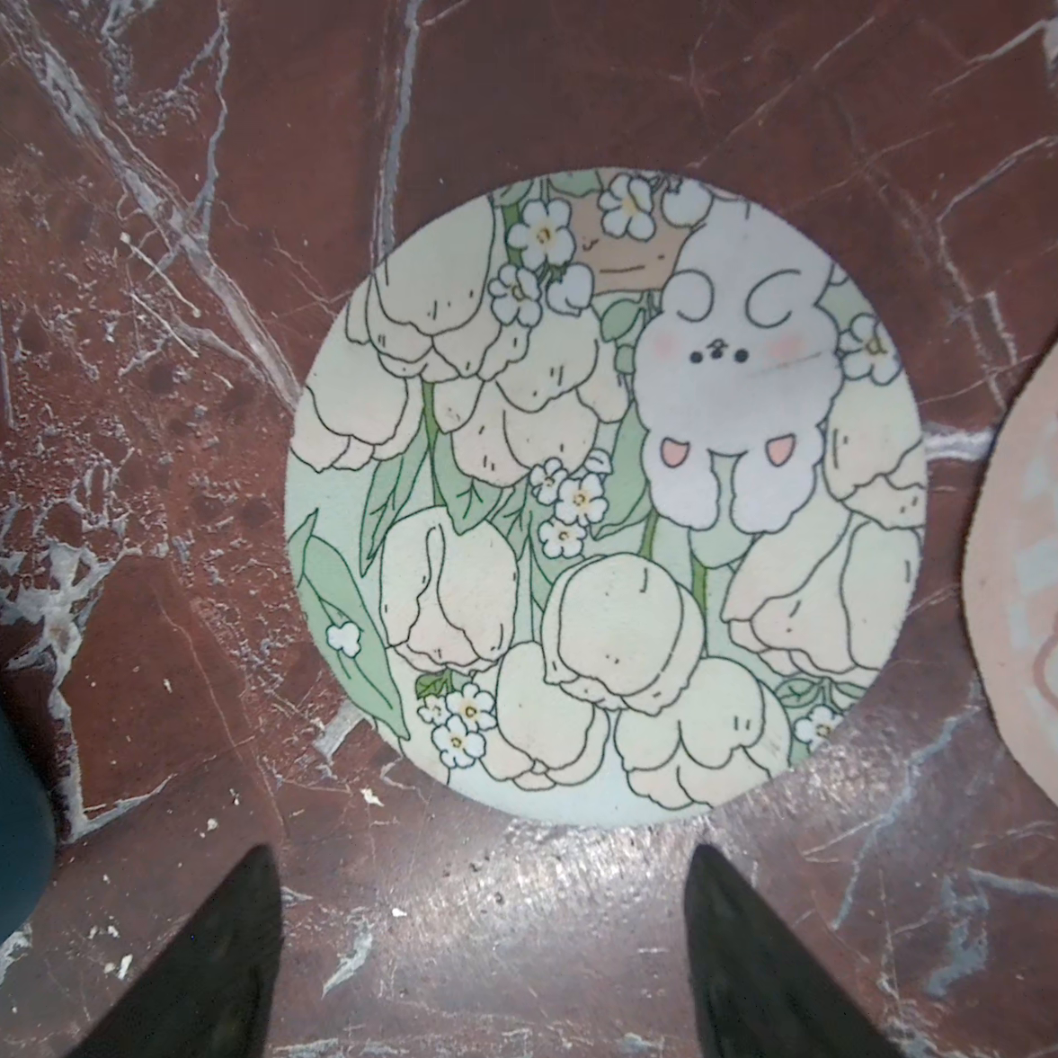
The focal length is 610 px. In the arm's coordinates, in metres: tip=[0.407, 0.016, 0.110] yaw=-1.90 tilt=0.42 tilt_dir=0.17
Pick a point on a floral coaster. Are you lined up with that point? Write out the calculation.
Floral coaster: pixel (607, 496)
Going straight down, the gripper lands at: (544, 678)
Gap right in the image ≈ 0.017 m
Gap up in the image ≈ 0.053 m
Image right, in the arm's axes = (cos(yaw), sin(yaw)) = (cos(-1.90), sin(-1.90)) = (-0.323, -0.946)
Image up, in the arm's axes = (-sin(yaw), cos(yaw)) = (0.946, -0.323)
Move = gap right × image right + gap up × image up = 0.017 × (-0.323, -0.946) + 0.053 × (0.946, -0.323) = (0.045, -0.033) m
Goal = tip + move = (0.407, 0.016) + (0.045, -0.033) = (0.452, -0.017) m
Length of the move = √(0.045² + (-0.033)²) = 0.056 m
Lined up (within 0.02 m)? 0.056 ≥ 0.02, so no
